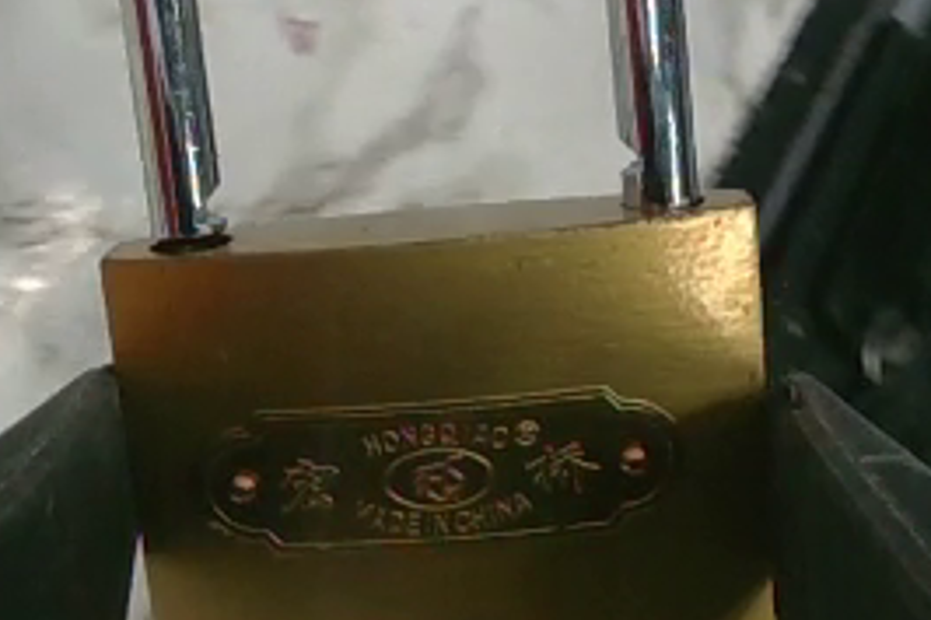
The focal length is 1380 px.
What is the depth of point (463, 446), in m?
0.137
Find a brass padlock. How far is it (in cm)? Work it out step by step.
Position in the image: (449, 446)
Edge pixels: (148, 171), (689, 133)
Size in pixels = √((689 - 148)² + (171 - 133)²) = 542 px
Actual size ≈ 5.5 cm
Distance from the camera = focal length × actual size / size in pixels = 1380 × 5.5 / 542 = 14.0 cm
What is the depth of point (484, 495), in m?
0.138
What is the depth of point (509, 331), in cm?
13.5
